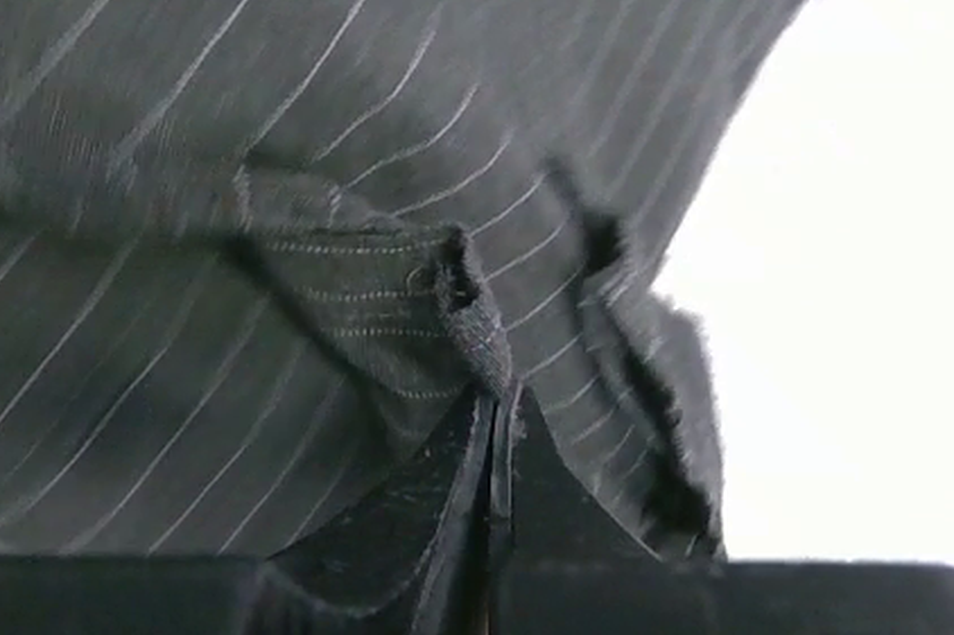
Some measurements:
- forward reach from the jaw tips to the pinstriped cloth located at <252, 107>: 3.6 centimeters
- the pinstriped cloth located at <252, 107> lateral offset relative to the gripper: 4.1 centimeters left
